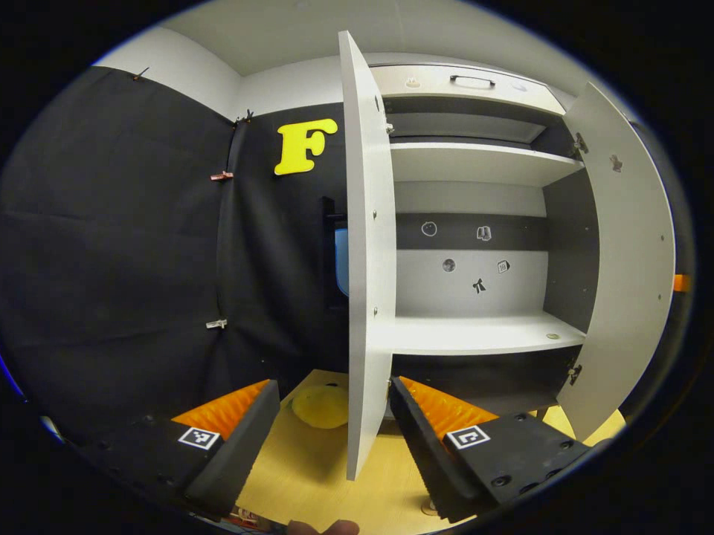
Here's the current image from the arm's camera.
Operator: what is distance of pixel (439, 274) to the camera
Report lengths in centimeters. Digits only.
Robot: 68.8
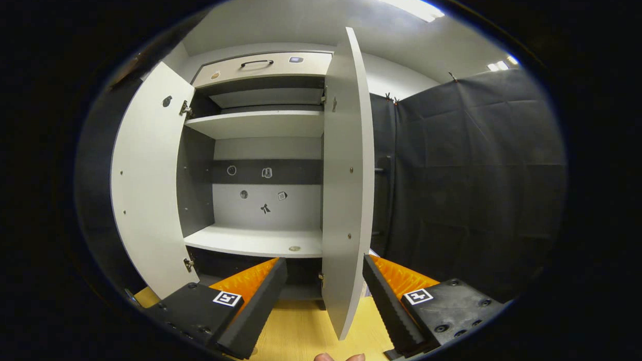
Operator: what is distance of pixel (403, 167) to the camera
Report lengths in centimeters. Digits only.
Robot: 111.9
